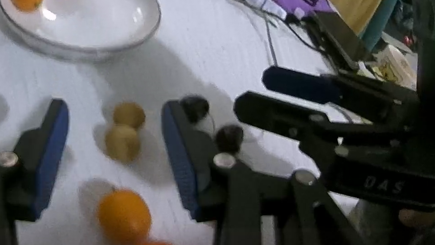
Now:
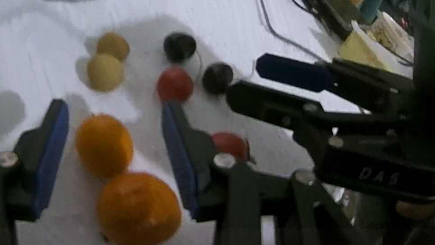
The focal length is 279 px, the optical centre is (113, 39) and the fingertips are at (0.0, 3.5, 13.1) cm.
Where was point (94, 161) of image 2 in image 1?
[115, 229]
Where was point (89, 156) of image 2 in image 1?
[110, 224]
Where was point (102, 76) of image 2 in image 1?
[119, 148]
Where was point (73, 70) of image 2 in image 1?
[90, 137]
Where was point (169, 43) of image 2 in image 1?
[184, 107]
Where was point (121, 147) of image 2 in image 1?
[140, 218]
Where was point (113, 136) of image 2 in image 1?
[132, 208]
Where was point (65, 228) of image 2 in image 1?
out of view
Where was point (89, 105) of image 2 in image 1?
[108, 177]
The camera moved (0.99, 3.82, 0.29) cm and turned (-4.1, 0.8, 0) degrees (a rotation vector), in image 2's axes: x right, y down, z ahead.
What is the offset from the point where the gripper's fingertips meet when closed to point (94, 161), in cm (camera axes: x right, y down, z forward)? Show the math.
Same point in image 1: (115, 229)
Lens distortion: too large to triangulate
Estimated depth ~ 14.1 cm
Right of the camera ~ -1.0 cm
Down from the camera ~ 6.6 cm
Offset = (right, down, depth) - fingertips = (-1.0, 6.6, 14.1) - (0.0, 3.5, 13.1) = (-1.0, 3.1, 1.0) cm
If I closed now, would that point be between the fingertips? no
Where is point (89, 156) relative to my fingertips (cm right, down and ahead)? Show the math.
Same point in image 1: (110, 224)
Lens distortion: too large to triangulate
Estimated depth ~ 14.2 cm
Right of the camera ~ -1.3 cm
Down from the camera ~ 6.3 cm
Offset = (right, down, depth) - fingertips = (-1.3, 6.3, 14.2) - (0.0, 3.5, 13.1) = (-1.3, 2.8, 1.1) cm
If I closed now, would that point be between the fingertips? no
